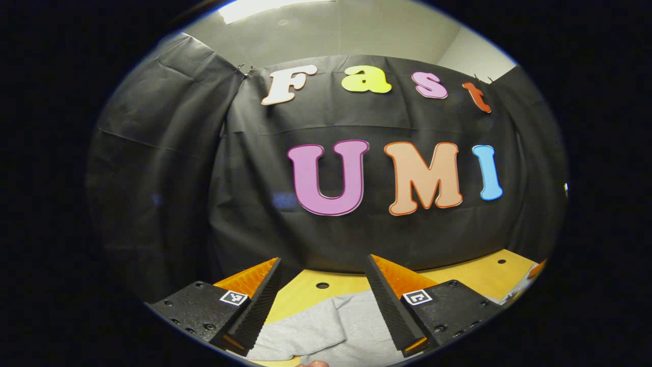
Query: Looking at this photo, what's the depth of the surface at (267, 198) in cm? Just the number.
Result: 66.1
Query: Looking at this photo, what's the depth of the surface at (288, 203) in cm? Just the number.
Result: 64.9
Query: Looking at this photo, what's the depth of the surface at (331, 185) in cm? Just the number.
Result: 62.2
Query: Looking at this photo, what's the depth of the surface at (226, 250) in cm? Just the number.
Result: 60.7
